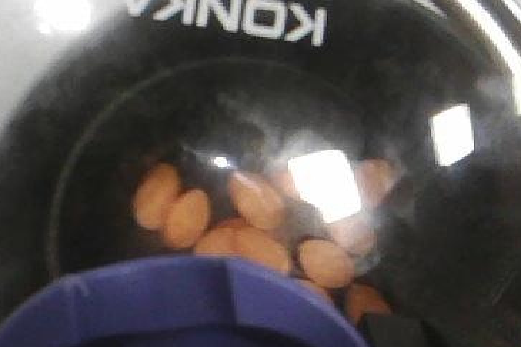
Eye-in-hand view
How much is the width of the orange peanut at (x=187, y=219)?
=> approximately 1.7 cm
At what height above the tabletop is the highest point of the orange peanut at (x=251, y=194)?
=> approximately 3.1 cm
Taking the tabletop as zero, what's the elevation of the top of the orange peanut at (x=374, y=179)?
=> approximately 5.1 cm
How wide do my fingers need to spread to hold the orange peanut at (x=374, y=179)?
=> approximately 1.2 cm
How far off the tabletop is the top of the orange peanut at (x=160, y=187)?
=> approximately 1.9 cm
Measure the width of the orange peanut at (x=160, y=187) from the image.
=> approximately 1.4 cm
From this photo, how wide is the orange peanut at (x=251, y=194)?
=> approximately 1.6 cm
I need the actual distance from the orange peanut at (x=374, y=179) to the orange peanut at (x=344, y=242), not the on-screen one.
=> approximately 2.5 cm
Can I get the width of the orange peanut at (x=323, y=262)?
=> approximately 2.1 cm
